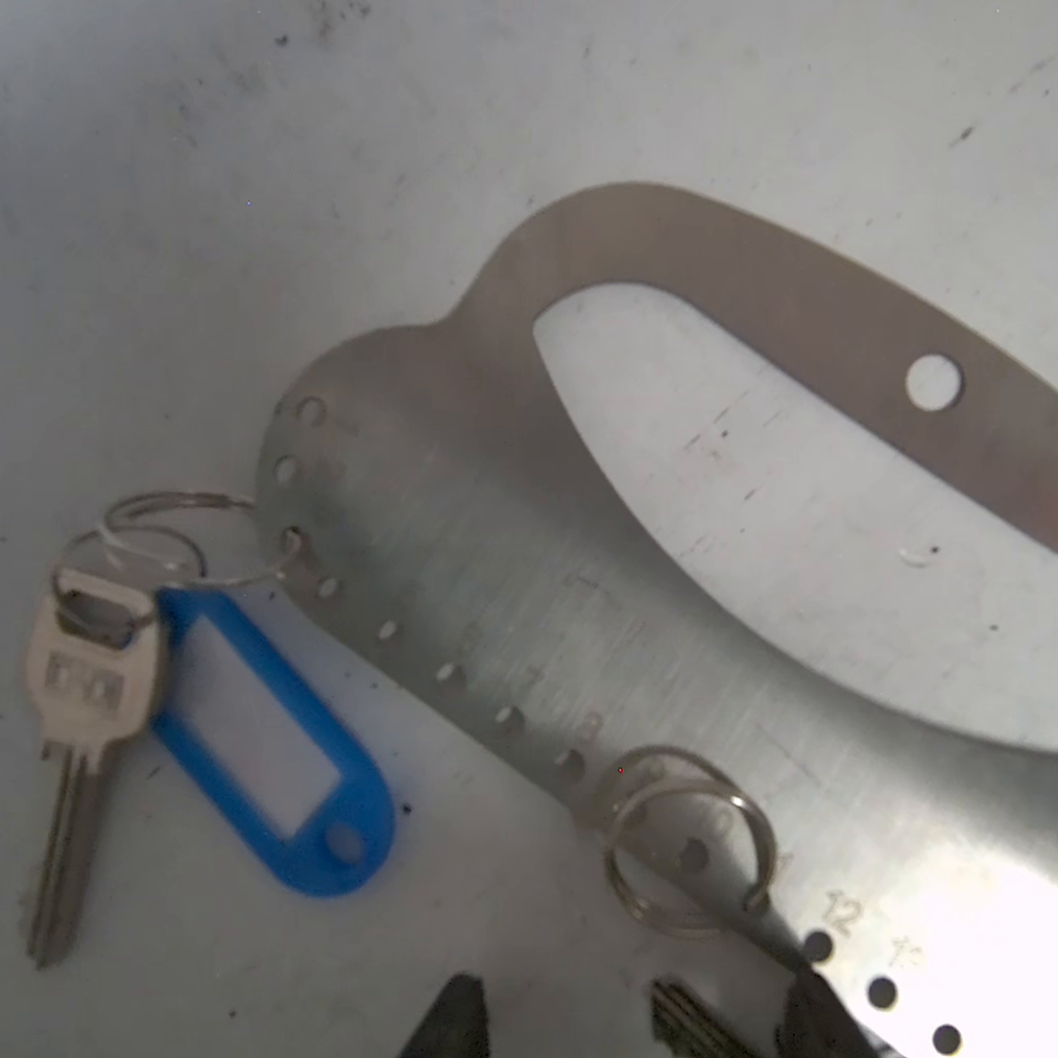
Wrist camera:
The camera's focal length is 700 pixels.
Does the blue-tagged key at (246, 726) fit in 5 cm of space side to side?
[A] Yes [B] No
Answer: [A] Yes
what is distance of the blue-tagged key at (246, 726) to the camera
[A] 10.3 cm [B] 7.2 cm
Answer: [A] 10.3 cm
